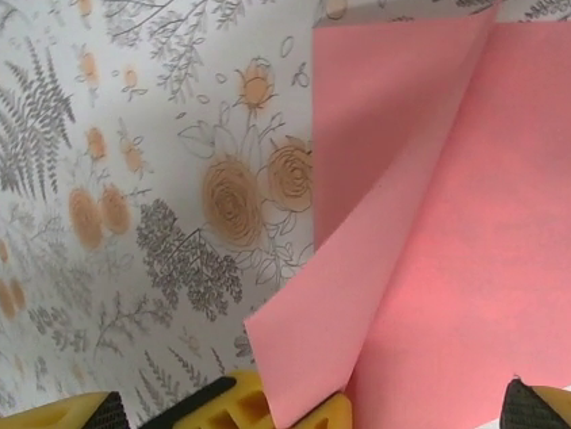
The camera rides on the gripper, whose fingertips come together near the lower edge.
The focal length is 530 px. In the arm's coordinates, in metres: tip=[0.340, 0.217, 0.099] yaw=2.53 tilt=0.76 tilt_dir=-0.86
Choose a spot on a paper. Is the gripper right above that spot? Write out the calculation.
Paper: at (510, 199)
Going straight down, the gripper lands at: (514, 272)
Offset right in the image ≈ -0.002 m
Offset up in the image ≈ 0.022 m
Image right, in the arm's axes = (cos(yaw), sin(yaw)) = (cos(2.53), sin(2.53)) = (-0.819, 0.574)
Image up, in the arm's axes = (-sin(yaw), cos(yaw)) = (-0.574, -0.819)
Move = offset right · image right + offset up · image up = -0.002 · (-0.819, 0.574) + 0.022 · (-0.574, -0.819) = (-0.011, -0.019) m
Goal = tip + move = (0.340, 0.217) + (-0.011, -0.019) = (0.329, 0.198) m
Distance to move = √((-0.011)² + (-0.019)²) = 0.022 m
Lined up (within 0.02 m)? 0.022 ≥ 0.02, so no
